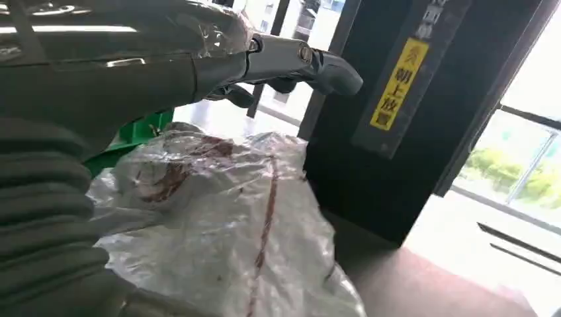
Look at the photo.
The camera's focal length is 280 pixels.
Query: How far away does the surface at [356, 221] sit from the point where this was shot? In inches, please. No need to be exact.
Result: 11 inches.
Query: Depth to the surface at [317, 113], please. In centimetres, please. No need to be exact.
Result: 28 centimetres.
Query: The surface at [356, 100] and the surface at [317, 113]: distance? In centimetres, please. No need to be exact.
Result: 4 centimetres.
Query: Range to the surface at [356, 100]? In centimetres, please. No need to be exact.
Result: 26 centimetres.
